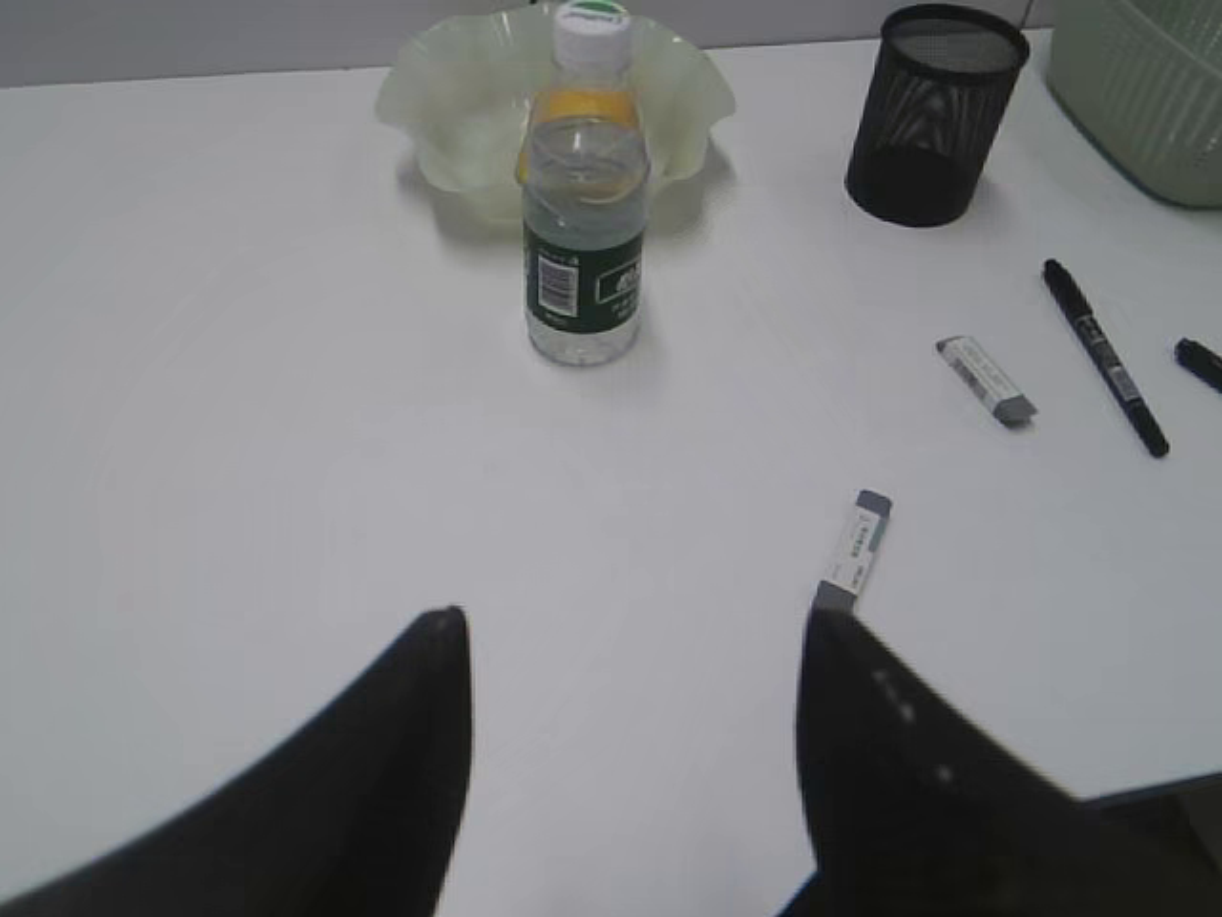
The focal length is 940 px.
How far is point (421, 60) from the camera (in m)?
0.583
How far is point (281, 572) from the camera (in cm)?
40.3
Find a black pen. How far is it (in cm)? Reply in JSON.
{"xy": [1066, 295], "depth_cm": 52.5}
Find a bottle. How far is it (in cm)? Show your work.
Pixel: (583, 153)
Opposite edges: (524, 182), (646, 182)
Size in the image = 646 - 524 = 122 px
Real size ≈ 5.5 cm
Depth = focal length * real size / size in the image = 940 * 5.5 / 122 = 42.4 cm
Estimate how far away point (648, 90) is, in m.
0.616
